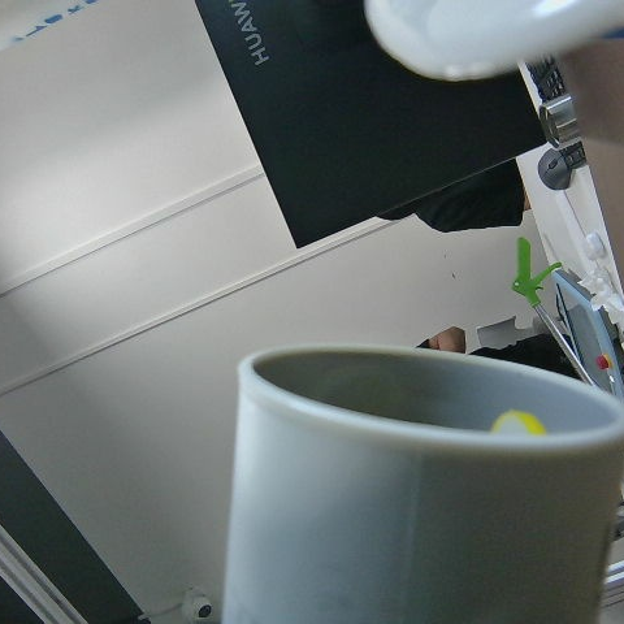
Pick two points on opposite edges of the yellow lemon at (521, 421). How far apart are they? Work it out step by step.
Physical size ~ 1.1 cm
Edge pixels: (496, 420), (541, 423)
Size in pixels = sqrt((541 - 496)**2 + (423 - 420)**2) = 45 px
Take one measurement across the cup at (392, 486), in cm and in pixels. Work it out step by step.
Physical size ~ 7.8 cm
Edge pixels: (233, 483), (619, 492)
Size in pixels = sqrt((619 - 233)**2 + (492 - 483)**2) = 386 px
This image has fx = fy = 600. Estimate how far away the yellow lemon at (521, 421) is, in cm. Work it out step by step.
Depth = focal length * physical size / size in pixels = 600 * 1.1 / 45 = 14.7 cm
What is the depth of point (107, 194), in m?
2.631
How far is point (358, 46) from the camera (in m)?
0.699
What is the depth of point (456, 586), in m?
0.103
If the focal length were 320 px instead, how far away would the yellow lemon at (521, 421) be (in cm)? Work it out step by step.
Depth = focal length * physical size / size in pixels = 320 * 1.1 / 45 = 7.8 cm
